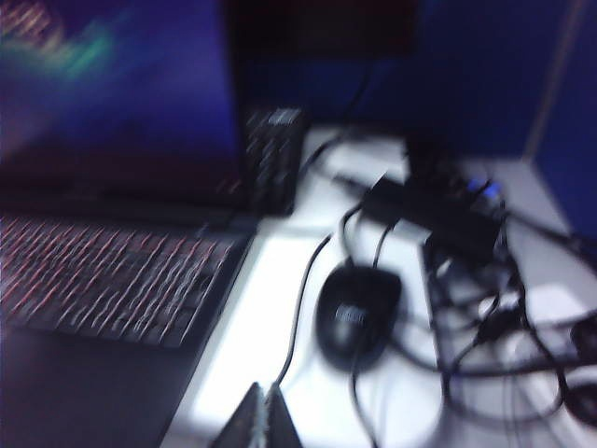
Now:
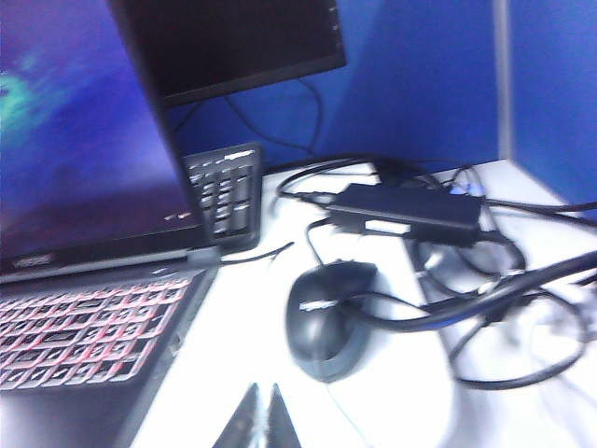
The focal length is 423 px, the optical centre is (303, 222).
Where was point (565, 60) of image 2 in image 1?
out of view
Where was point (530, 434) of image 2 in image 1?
out of view
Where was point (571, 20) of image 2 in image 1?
out of view
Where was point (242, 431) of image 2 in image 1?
on the gripper
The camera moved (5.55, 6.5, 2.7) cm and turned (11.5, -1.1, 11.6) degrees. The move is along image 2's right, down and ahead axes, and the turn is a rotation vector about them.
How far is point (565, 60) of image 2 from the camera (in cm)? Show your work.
Same point in image 1: out of view, so can't triangulate
Depth by eye ≈ 37.7 cm
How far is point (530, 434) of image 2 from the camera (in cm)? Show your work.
Same point in image 1: out of view, so can't triangulate
Depth by eye ≈ 21.7 cm
